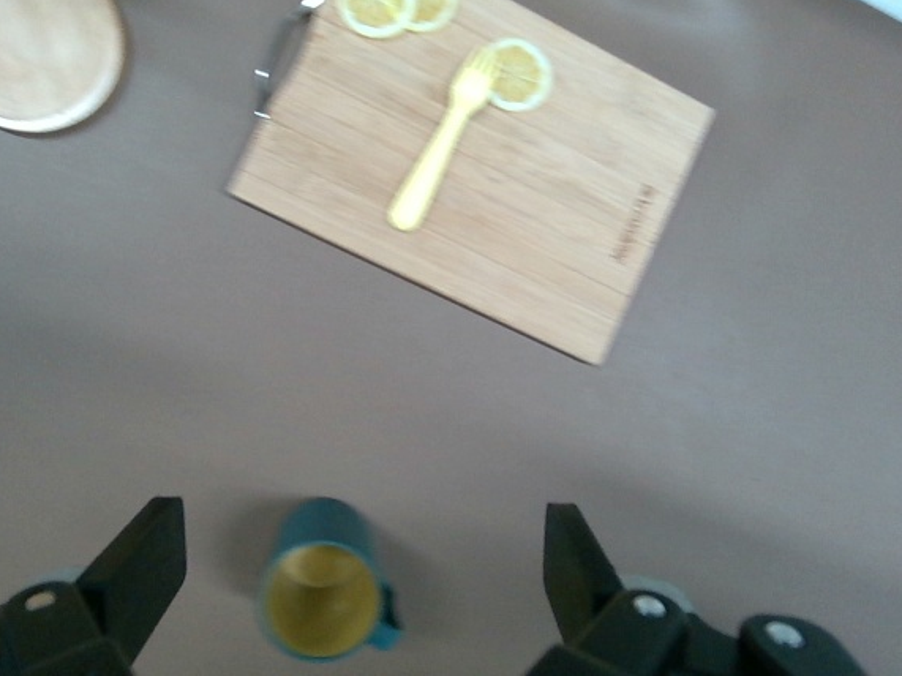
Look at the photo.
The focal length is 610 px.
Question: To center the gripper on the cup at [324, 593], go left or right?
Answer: Left.

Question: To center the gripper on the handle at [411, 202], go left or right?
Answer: Right.

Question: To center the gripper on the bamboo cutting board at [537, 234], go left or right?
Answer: Right.

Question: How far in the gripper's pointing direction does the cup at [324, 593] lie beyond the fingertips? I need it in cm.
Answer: 29.2 centimetres.

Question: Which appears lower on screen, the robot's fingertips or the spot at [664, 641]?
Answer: The spot at [664, 641].

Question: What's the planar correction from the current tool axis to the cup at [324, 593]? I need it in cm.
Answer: Left by 5.2 centimetres and down by 18.8 centimetres.

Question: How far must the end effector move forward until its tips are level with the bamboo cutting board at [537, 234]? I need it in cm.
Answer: 34.4 centimetres.

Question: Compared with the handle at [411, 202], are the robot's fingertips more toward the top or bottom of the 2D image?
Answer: Bottom.

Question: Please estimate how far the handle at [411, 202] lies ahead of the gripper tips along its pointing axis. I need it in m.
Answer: 0.328 metres.

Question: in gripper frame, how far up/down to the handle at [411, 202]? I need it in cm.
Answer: Up by 11.3 centimetres.

